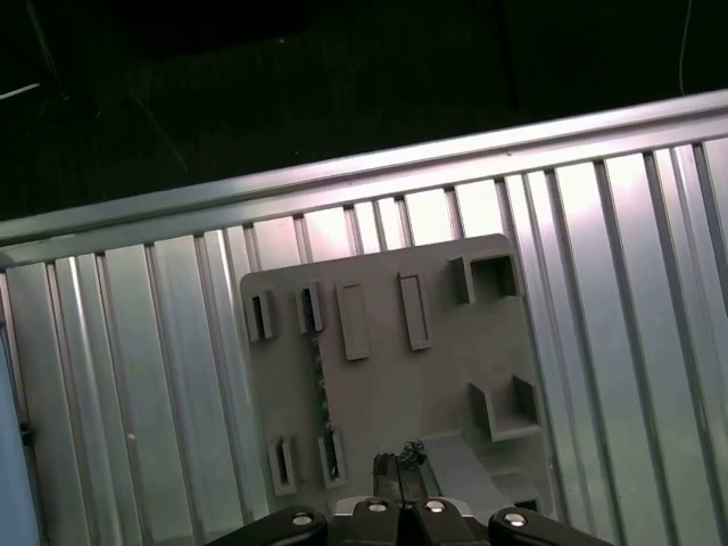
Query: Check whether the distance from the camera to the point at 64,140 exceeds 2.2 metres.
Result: nope
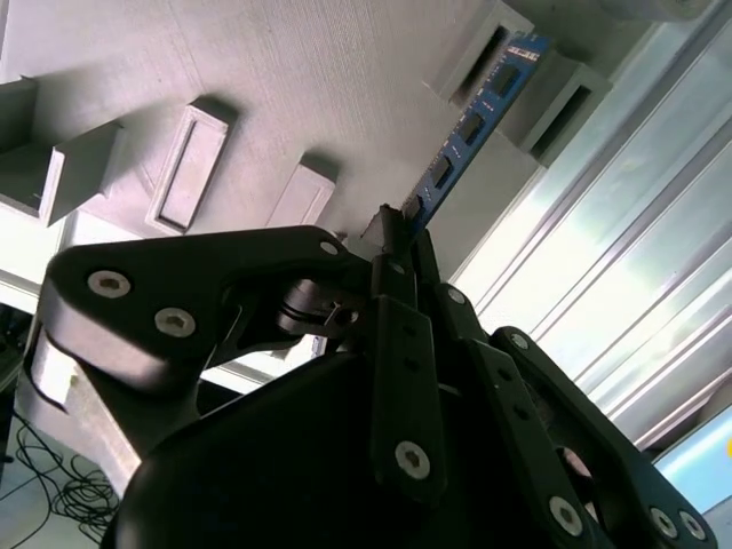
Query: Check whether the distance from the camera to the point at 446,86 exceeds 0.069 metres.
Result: yep
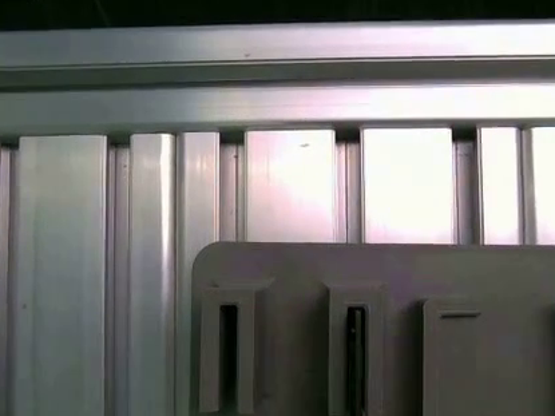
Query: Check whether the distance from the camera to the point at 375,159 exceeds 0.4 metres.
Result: nope
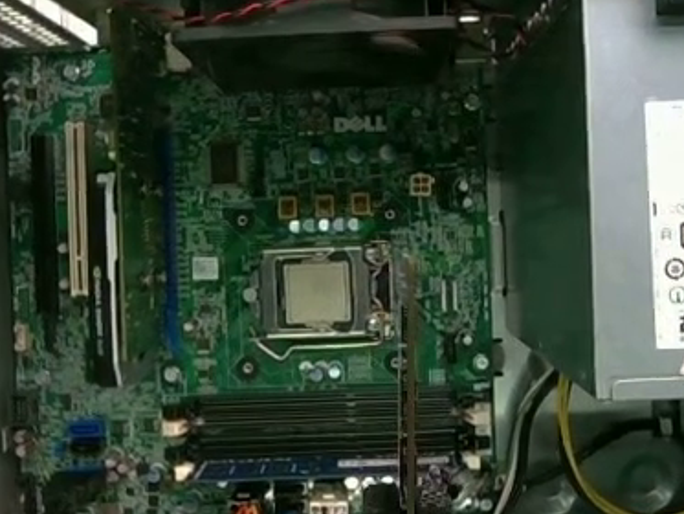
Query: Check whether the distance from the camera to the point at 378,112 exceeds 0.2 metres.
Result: yep
